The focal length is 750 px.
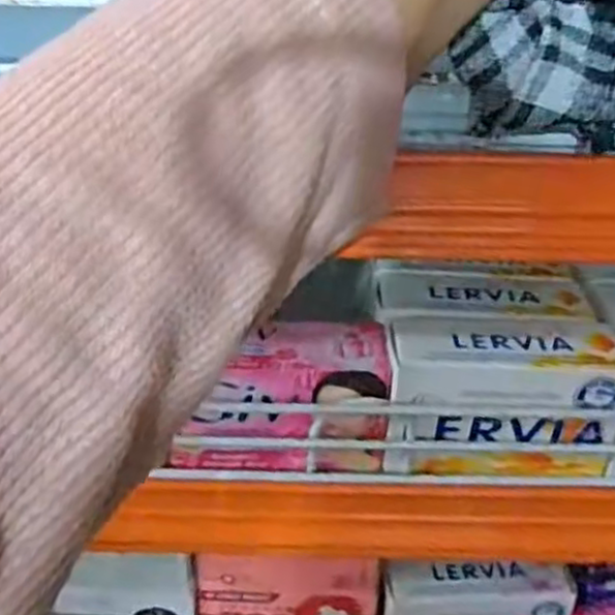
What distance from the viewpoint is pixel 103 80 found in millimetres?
148

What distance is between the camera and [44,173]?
139 millimetres

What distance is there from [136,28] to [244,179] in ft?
0.128

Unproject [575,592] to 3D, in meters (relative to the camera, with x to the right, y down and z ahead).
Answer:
(0.136, 0.145, 0.394)

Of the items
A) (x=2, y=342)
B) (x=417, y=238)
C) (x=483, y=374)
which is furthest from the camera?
(x=483, y=374)

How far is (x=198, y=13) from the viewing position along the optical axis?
15.7 centimetres

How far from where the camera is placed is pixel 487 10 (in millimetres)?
223

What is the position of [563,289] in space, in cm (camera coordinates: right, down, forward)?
(11.7, -0.8, 34.6)

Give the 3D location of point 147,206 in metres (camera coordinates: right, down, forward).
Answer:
(-0.031, -0.020, 0.145)

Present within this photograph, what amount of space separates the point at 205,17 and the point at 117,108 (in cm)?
2.9

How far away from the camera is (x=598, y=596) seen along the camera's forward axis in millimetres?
389

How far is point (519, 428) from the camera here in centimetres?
31.7

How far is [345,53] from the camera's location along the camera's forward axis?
0.168m

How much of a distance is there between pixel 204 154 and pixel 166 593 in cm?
29.6

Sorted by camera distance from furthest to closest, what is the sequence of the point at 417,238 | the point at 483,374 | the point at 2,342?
the point at 483,374, the point at 417,238, the point at 2,342

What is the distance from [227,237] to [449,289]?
20.0cm

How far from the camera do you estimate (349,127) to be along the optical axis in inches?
6.97

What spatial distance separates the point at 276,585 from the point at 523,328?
0.594 ft

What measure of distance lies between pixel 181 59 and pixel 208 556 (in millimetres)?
285

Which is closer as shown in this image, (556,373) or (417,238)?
(417,238)

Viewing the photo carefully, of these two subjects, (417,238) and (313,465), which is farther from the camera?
(313,465)

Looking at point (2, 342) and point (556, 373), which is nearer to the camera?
point (2, 342)

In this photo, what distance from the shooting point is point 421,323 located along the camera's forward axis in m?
0.320
